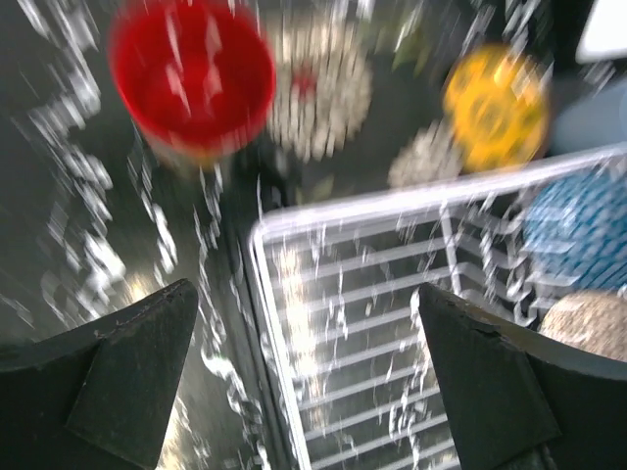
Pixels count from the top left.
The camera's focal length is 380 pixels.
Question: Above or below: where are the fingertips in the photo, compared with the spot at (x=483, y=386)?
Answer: above

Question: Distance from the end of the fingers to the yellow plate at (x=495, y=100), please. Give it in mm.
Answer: roughly 402 mm

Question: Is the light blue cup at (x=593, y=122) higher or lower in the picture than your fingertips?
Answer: higher

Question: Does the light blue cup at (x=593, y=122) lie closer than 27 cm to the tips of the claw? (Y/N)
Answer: N

